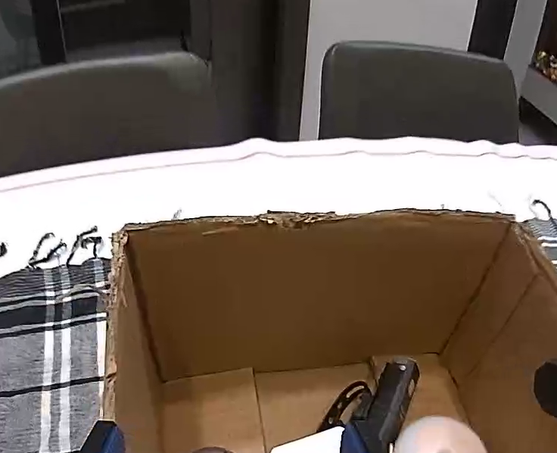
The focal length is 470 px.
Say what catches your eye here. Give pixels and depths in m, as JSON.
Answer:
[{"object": "black bracket", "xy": [386, 393], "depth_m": 0.283}, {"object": "open cardboard box", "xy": [314, 283], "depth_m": 0.272}]

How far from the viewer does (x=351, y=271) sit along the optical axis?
0.27 metres

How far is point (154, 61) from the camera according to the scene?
1.808 feet

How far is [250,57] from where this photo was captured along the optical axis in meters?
1.58

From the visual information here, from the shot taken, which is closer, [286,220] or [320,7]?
[286,220]

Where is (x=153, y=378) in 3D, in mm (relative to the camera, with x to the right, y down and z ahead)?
(-77, 93, 269)

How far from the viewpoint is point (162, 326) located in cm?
27.2

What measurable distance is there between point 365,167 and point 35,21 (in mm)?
1154

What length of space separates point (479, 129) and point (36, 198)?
66.9cm

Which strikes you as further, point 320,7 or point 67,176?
point 320,7

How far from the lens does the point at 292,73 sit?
1418mm

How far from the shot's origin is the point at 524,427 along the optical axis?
243mm

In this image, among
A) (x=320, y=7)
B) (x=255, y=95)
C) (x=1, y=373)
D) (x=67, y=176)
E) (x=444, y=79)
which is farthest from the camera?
(x=255, y=95)

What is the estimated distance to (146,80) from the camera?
1.813ft

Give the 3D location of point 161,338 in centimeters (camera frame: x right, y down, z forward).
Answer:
(-7.3, 6.9, 27.8)

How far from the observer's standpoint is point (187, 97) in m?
0.57

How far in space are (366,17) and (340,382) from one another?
1.30 m

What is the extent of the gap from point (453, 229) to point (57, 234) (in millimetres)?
377
